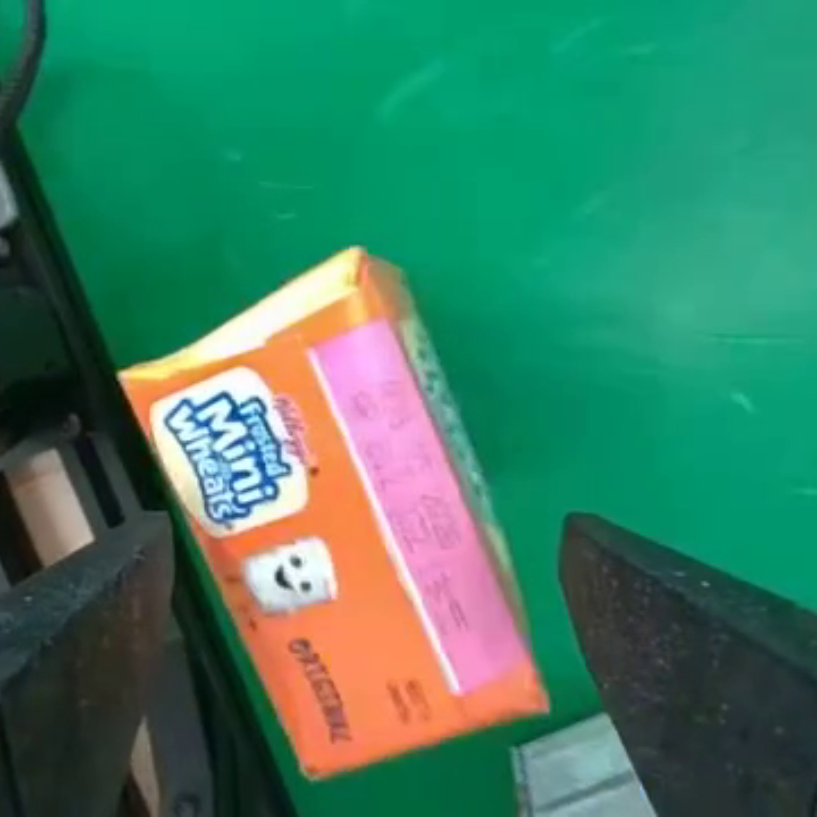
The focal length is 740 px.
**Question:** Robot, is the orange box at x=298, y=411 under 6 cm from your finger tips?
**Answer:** yes

